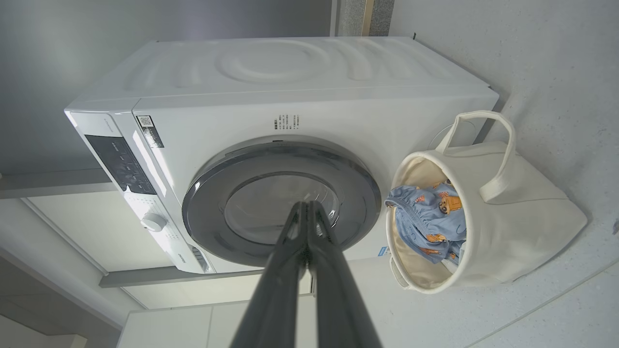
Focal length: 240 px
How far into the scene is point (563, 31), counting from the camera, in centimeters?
37 centimeters
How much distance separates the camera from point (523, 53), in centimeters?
45 centimeters
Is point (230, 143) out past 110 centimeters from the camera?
No
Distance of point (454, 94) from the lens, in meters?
0.47 meters
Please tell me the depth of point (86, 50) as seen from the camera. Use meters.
1.12 meters
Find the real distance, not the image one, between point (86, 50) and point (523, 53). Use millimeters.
1700 millimeters
